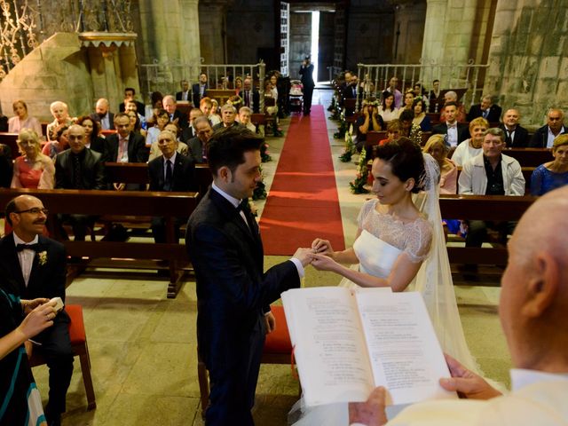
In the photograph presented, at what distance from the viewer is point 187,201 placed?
4.10 m

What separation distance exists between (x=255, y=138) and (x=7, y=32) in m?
8.85

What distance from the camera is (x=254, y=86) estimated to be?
13.8 meters

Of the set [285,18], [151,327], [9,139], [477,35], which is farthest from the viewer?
[285,18]

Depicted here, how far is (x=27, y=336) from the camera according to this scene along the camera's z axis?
213cm

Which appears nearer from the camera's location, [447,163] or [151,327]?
[151,327]

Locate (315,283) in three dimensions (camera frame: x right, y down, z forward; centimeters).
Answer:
(32, 73, 449)

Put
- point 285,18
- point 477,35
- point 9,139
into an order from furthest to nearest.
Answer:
point 285,18 → point 477,35 → point 9,139

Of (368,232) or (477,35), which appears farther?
(477,35)

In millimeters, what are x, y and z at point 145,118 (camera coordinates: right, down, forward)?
(-3072, -2091, 9625)

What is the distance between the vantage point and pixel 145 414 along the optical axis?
2854mm

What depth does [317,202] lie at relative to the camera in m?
7.00

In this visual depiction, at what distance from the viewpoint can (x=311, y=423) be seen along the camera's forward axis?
7.35 ft

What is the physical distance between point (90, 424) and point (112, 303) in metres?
1.52

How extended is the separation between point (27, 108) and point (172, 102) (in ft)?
8.46

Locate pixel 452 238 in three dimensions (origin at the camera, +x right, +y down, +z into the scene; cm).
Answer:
(197, 30, 510)

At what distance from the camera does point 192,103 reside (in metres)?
11.6

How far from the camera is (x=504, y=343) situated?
3574 millimetres

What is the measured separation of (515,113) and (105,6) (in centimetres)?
806

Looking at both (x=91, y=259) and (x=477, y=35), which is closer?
(x=91, y=259)

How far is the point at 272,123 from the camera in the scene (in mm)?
12695

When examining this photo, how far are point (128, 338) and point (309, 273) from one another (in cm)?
194

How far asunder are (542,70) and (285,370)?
25.3 feet
